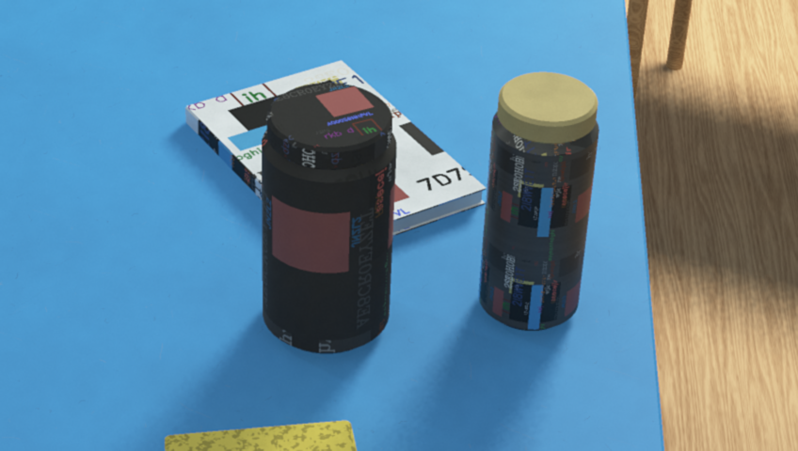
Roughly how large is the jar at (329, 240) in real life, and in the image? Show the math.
Physical span ~ 15.8 cm
Endpoints: (329, 83), (329, 352)
Span in the image = 352 - 83 = 269 px
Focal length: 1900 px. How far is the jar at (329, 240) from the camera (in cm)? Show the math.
Distance from the camera = focal length * physical span / span in the image = 1900 * 15.8 / 269 = 111.6 cm
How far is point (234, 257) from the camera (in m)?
1.193
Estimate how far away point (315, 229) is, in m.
1.061
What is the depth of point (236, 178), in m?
1.264
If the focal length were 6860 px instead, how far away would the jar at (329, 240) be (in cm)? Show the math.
Distance from the camera = focal length * physical span / span in the image = 6860 * 15.8 / 269 = 402.9 cm
